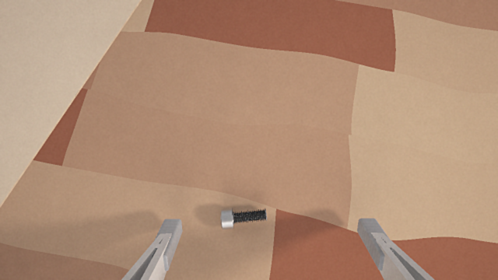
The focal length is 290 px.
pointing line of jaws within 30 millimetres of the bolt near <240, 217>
Yes.

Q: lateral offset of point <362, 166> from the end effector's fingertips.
Right 62 millimetres.

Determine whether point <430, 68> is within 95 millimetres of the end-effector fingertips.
No.

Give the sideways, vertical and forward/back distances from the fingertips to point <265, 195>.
Left 1 millimetre; up 8 millimetres; forward 20 millimetres.

